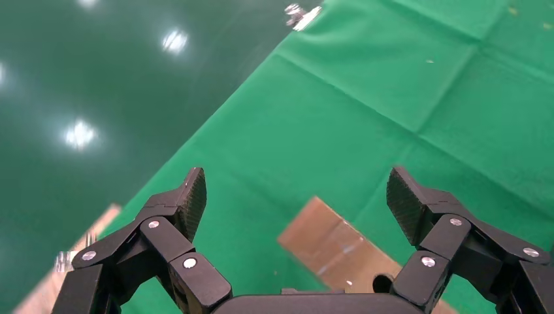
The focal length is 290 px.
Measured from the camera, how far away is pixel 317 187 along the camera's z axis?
0.49 metres

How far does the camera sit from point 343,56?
563mm

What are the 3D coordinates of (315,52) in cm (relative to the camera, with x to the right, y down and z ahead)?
(7.6, -21.5, 56.6)

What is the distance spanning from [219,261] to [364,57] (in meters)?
0.47

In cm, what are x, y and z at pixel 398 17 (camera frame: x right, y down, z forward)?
(25.3, -29.9, 58.8)

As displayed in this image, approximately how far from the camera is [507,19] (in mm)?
579

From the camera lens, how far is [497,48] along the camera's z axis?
559 mm

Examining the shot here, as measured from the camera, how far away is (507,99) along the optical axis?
0.52 metres

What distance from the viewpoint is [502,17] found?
0.58 m

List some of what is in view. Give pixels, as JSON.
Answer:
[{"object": "box", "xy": [333, 244]}]

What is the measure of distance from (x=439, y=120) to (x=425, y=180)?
0.396 feet

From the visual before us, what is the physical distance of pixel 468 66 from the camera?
0.55m

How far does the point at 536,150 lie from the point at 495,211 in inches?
5.50

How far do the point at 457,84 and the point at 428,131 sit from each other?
0.387ft

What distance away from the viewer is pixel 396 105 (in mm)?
529
